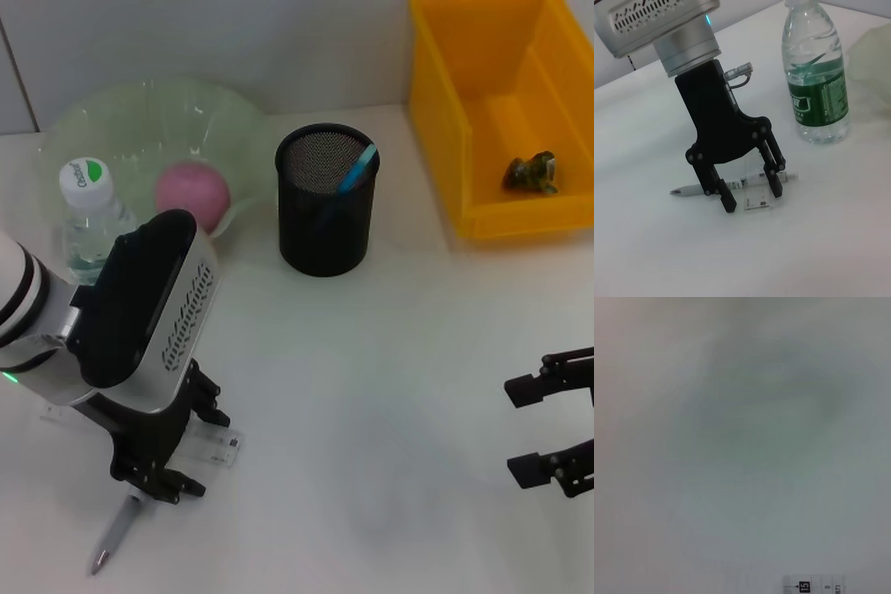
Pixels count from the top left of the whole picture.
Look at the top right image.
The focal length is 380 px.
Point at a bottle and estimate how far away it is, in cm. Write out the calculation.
Position in the image: (815, 76)
Edge pixels: (785, 74), (843, 68)
Apparent size = sqrt((843 - 785)**2 + (74 - 68)**2) = 58 px
Real size ~ 5.8 cm
Distance = focal length * real size / apparent size = 380 * 5.8 / 58 = 38.0 cm
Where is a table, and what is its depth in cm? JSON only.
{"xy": [655, 251], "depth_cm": 39.4}
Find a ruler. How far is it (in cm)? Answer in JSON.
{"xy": [759, 201], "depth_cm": 40.2}
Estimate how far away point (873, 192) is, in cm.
36.4
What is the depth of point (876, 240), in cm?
32.3
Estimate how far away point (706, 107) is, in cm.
33.7
